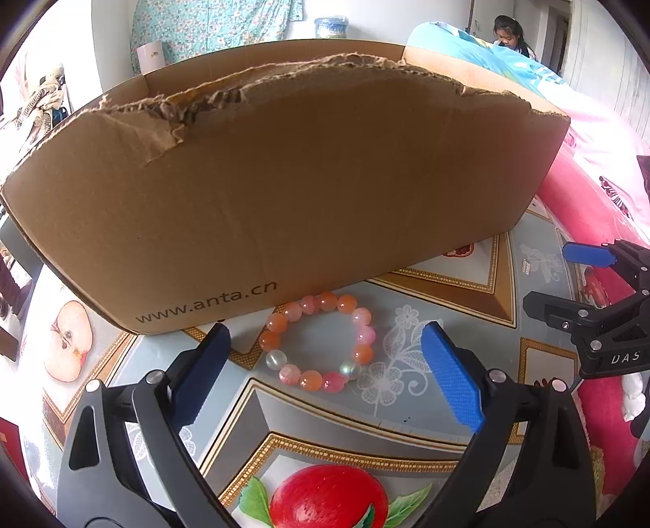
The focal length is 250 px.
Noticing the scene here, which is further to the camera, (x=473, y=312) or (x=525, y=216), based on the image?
(x=525, y=216)

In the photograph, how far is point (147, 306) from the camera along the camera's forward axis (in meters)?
0.091

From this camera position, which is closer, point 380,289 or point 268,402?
point 268,402

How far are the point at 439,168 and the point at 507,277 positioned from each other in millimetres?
112

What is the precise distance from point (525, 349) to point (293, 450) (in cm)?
14.3

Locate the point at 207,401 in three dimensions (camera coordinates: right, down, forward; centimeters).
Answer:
(-5.7, 6.8, 9.6)

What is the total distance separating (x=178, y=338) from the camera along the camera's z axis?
0.375 ft

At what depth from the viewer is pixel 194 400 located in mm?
73

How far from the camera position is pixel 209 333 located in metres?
0.100

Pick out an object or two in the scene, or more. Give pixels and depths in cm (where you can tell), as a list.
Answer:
- torn cardboard box (284, 182): 7.1 cm
- person (509, 34)

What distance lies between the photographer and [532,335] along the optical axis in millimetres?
115

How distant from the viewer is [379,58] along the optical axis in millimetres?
47

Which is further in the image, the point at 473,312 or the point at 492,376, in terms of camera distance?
the point at 473,312

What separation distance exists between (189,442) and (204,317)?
0.218ft

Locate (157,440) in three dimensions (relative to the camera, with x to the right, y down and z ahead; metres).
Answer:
(-0.044, 0.048, 0.041)

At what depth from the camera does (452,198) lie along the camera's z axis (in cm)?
10.8

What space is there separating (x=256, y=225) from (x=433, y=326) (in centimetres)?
8.7

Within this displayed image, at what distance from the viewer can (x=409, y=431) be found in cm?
8.9
